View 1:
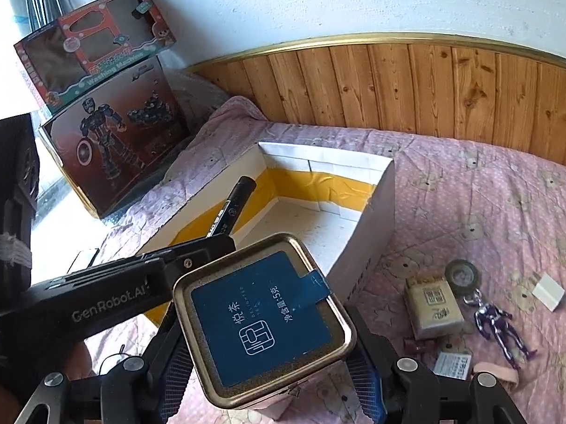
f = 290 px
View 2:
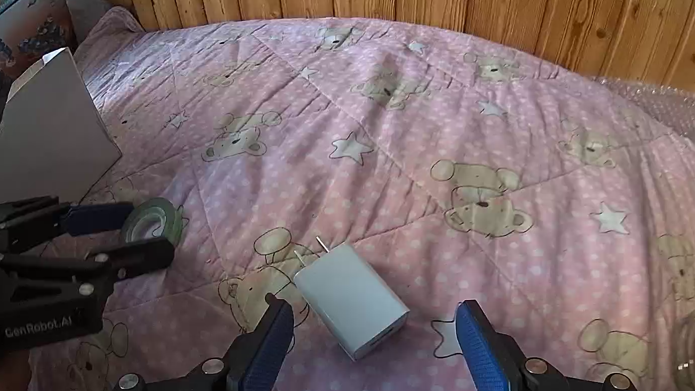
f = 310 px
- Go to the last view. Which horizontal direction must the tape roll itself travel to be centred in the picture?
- right
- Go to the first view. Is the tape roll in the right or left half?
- right
